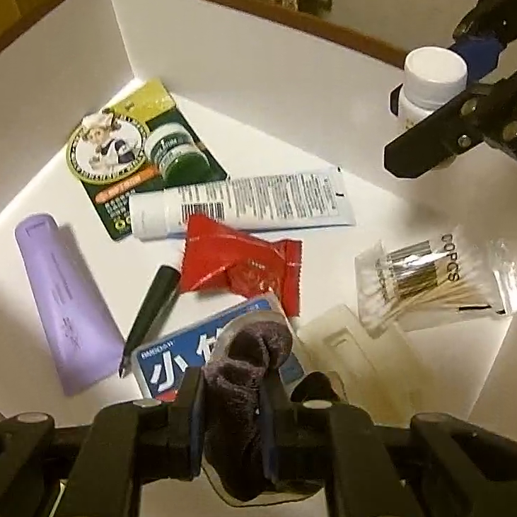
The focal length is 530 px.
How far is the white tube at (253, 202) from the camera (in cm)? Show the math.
Real size ~ 14.0 cm
Edges: (130, 212), (347, 196)
Size in pixels = sqrt((347 - 130)**2 + (212 - 196)**2) = 218 px
Depth = focal length * real size / size in pixels = 530 * 14.0 / 218 = 34.0 cm
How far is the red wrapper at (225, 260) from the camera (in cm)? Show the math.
Real size ~ 7.1 cm
Edges: (184, 251), (299, 278)
Size in pixels = sqrt((299 - 184)**2 + (278 - 251)**2) = 118 px
Depth = focal length * real size / size in pixels = 530 * 7.1 / 118 = 31.9 cm
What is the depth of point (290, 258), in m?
0.319
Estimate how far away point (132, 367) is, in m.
0.267
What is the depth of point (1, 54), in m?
0.291
